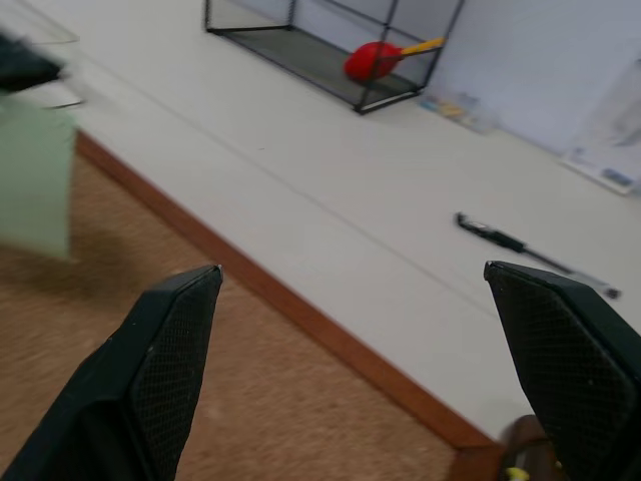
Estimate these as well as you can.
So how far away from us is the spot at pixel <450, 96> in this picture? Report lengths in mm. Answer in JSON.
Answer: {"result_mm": 567}
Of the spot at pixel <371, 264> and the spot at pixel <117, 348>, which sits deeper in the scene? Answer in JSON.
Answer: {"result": "spot at pixel <371, 264>"}
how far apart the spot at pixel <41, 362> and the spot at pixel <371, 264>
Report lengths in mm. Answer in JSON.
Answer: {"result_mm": 200}
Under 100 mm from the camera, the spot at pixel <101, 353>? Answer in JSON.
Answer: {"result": true}
